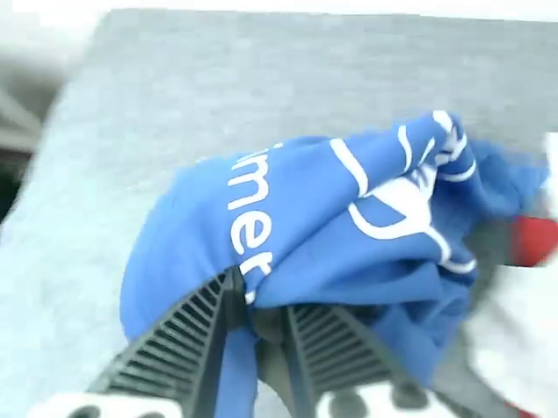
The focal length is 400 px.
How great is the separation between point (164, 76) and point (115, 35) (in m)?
0.102

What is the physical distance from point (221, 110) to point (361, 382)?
0.365 m

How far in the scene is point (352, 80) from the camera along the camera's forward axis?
38.8cm

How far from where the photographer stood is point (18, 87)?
0.927 metres

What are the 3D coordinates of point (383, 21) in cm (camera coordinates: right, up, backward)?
(10.6, 18.9, -40.3)

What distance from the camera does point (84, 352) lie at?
35.6 cm

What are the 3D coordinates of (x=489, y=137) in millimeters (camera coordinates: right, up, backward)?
(179, 61, -341)

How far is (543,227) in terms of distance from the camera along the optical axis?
285 mm

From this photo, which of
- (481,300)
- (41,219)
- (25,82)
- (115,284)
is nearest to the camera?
(481,300)

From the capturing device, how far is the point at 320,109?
0.385m

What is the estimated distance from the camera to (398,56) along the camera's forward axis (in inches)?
15.17

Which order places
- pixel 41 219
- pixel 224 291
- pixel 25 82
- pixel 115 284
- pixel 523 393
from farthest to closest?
pixel 25 82 → pixel 41 219 → pixel 115 284 → pixel 523 393 → pixel 224 291

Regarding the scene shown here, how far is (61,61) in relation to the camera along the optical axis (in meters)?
0.753

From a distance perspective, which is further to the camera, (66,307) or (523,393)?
(66,307)

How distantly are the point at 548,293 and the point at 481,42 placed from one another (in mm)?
238

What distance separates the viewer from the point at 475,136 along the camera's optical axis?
13.52 inches

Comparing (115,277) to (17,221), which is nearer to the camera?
(115,277)

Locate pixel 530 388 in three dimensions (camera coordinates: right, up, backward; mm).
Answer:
(164, -118, -259)

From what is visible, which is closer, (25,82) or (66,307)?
(66,307)

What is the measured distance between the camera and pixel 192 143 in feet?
1.330

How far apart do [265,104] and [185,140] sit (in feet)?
0.295

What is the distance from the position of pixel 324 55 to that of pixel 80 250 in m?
0.312

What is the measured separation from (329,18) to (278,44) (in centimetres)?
6.0
